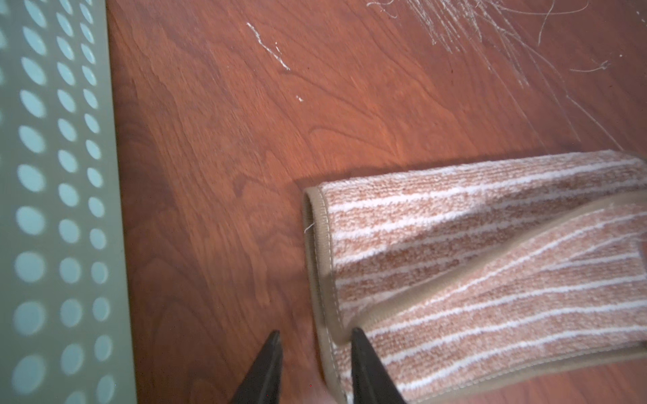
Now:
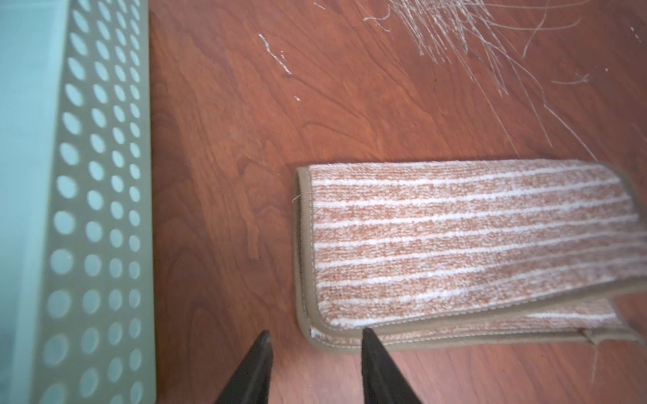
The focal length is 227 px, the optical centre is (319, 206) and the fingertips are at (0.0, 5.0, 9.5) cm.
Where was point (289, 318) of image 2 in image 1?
[314, 377]
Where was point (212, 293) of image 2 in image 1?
[213, 355]
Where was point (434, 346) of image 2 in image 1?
[488, 388]
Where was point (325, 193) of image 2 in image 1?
[345, 221]
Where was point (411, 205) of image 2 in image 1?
[445, 220]
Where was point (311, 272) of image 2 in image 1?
[335, 315]
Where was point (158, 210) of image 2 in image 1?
[133, 252]
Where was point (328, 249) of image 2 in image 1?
[352, 285]
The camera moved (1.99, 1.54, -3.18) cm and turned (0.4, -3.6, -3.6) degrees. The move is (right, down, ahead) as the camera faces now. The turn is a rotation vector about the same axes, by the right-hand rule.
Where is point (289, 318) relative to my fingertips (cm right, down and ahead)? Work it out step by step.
Same point in image 1: (314, 377)
Lens distortion: small
Without the rotation = (314, 377) rotated by (-0.4, 3.6, 3.6) degrees = (317, 379)
Shift in y = 379 - 318 = 61 px
Pixels from centre = 379 - 206 = 173 px
Depth = (focal length * move down - pixels from centre * move ahead) / shift = (227 * 1.54 - 173 * (-3.18)) / 61 = (349.58 - (-550.14)) / 61 = 899.72 / 61 = 14.7 cm
Right of the camera: about -1.9 cm
Down from the camera: about 6.9 cm
Offset = (right, down, depth) - fingertips = (-1.9, 6.9, 14.7) - (0.0, 5.0, 9.5) = (-1.9, 1.9, 5.2) cm
Is that point where the fingertips would close? no
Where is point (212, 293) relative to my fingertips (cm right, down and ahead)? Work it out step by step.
Same point in image 1: (213, 355)
Lens distortion: small
Without the rotation = (213, 355) rotated by (-0.4, 3.6, 3.6) degrees = (221, 347)
Shift in y = 347 - 293 = 54 px
Pixels from centre = 347 - 206 = 141 px
Depth = (focal length * move down - pixels from centre * move ahead) / shift = (227 * 1.54 - 141 * (-3.18)) / 54 = (349.58 - (-448.38)) / 54 = 797.96 / 54 = 14.8 cm
Right of the camera: about -7.0 cm
Down from the camera: about 5.3 cm
Offset = (right, down, depth) - fingertips = (-7.0, 5.3, 14.8) - (0.0, 5.0, 9.5) = (-7.0, 0.3, 5.3) cm
Is that point where the fingertips would close? no
